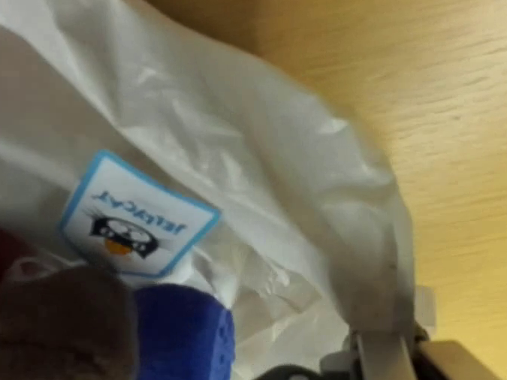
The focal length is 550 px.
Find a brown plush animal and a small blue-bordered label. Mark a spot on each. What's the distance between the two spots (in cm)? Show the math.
Brown plush animal: at (23, 353), depth ~ 12.0 cm
Small blue-bordered label: at (139, 213), depth ~ 13.6 cm
Offset across the image ~ 3.8 cm
Depth offset = 13.6 - 12.0 = 1.6 cm
Straight-line distance = sqrt(offset across the image**2 + depth offset**2) = sqrt(3.8**2 + 1.6**2) = 4.1 cm
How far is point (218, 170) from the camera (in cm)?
12.1
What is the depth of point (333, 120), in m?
0.12
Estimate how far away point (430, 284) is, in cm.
27.8
